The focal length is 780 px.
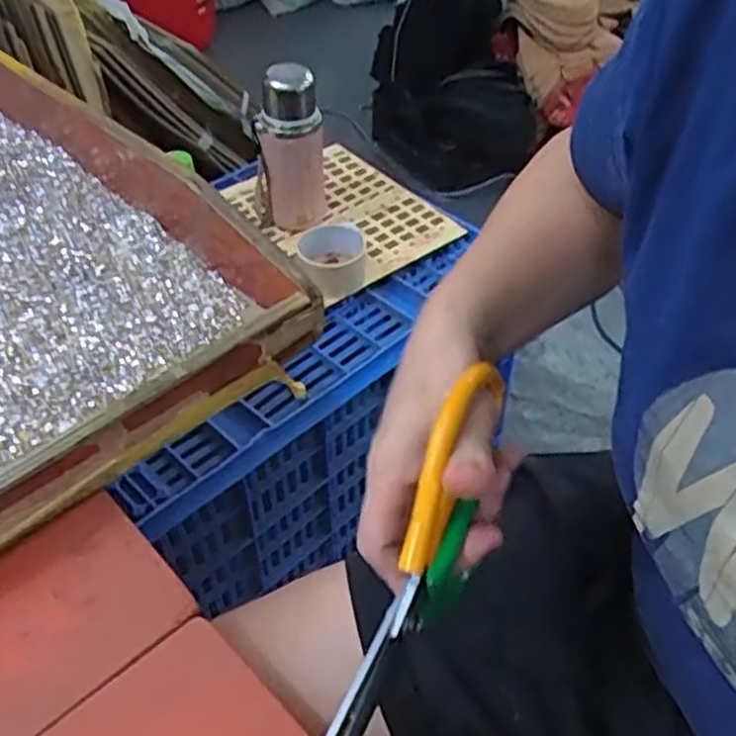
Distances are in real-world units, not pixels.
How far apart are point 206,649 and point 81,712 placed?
59mm

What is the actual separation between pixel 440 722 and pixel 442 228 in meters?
0.764

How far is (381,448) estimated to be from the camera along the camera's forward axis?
1.157 ft

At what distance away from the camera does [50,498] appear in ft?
1.321

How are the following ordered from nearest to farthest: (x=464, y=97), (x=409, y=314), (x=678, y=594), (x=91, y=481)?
(x=678, y=594) < (x=91, y=481) < (x=409, y=314) < (x=464, y=97)

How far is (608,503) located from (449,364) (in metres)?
0.199

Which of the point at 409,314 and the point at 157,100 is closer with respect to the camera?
the point at 409,314

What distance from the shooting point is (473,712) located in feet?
1.406

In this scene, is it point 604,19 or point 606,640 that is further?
point 604,19

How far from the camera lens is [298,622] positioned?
46.4 cm

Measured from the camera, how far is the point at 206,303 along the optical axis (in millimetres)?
532

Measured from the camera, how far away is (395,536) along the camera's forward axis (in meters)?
0.355

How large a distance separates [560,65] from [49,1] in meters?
1.106

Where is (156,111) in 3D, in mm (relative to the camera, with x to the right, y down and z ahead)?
(-412, -501, 1516)

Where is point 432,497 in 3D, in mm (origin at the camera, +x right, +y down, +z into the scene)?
(27, 53, 320)

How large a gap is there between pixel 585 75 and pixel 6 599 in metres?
1.795

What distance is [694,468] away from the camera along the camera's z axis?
280mm

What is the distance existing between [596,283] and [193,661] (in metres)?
0.297

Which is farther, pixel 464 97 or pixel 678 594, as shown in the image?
pixel 464 97

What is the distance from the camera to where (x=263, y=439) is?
2.719 feet

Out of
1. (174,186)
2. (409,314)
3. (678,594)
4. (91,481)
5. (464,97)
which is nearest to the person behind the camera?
(678,594)

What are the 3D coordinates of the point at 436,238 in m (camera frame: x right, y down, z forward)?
(0.095, -0.178, 1.070)

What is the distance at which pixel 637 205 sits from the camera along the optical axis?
320 mm
